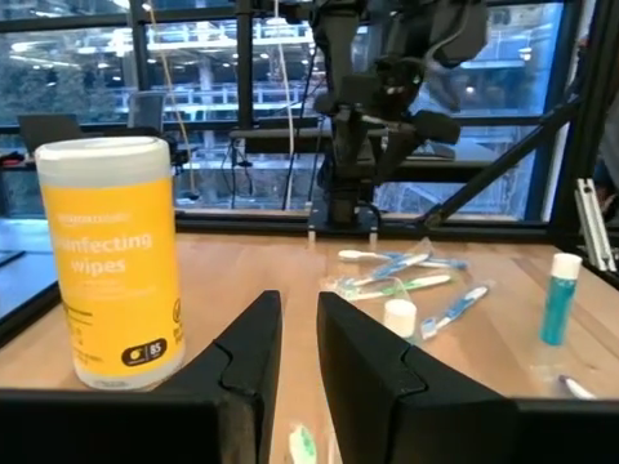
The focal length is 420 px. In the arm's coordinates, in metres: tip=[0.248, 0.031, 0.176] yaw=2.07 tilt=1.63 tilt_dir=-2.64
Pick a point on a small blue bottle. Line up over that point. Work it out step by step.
Small blue bottle: pixel (568, 262)
Where the gripper would land: below the image
Gap right in the image ≈ 0.292 m
Gap up in the image ≈ 0.282 m
Image right, in the arm's axes = (cos(yaw), sin(yaw)) = (cos(2.07), sin(2.07)) = (-0.479, 0.878)
Image up, in the arm's axes = (-sin(yaw), cos(yaw)) = (-0.878, -0.479)
Move = gap right · image right + gap up · image up = 0.292 · (-0.479, 0.878) + 0.282 · (-0.878, -0.479) = (-0.387, 0.121) m
Target = tip + move = (0.248, 0.031) + (-0.387, 0.121) = (-0.139, 0.152) m
Length of the move = √((-0.387)² + 0.121²) = 0.405 m
Lined up to begin with (within 0.02 m)? 0.405 ≥ 0.02, so no
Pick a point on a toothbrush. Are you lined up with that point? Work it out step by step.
Toothbrush: pixel (430, 326)
Where the gripper would land: below the image
Gap right in the image ≈ 0.174 m
Gap up in the image ≈ 0.305 m
Image right, in the arm's axes = (cos(yaw), sin(yaw)) = (cos(2.07), sin(2.07)) = (-0.479, 0.878)
Image up, in the arm's axes = (-sin(yaw), cos(yaw)) = (-0.878, -0.479)
Move = gap right · image right + gap up · image up = 0.174 · (-0.479, 0.878) + 0.305 · (-0.878, -0.479) = (-0.351, 0.007) m
Target = tip + move = (0.248, 0.031) + (-0.351, 0.007) = (-0.103, 0.038) m
Length of the move = √((-0.351)² + 0.007²) = 0.351 m
Lined up (within 0.02 m)? 0.351 ≥ 0.02, so no
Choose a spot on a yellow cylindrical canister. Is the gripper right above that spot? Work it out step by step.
Yellow cylindrical canister: pixel (103, 174)
Where the gripper would land: below the image
Gap right in the image ≈ -0.127 m
Gap up in the image ≈ 0.210 m
Image right, in the arm's axes = (cos(yaw), sin(yaw)) = (cos(2.07), sin(2.07)) = (-0.479, 0.878)
Image up, in the arm's axes = (-sin(yaw), cos(yaw)) = (-0.878, -0.479)
Move = gap right · image right + gap up · image up = -0.127 · (-0.479, 0.878) + 0.210 · (-0.878, -0.479) = (-0.124, -0.212) m
Target = tip + move = (0.248, 0.031) + (-0.124, -0.212) = (0.124, -0.181) m
Length of the move = √((-0.124)² + (-0.212)²) = 0.246 m
Lined up (within 0.02 m)? 0.246 ≥ 0.02, so no
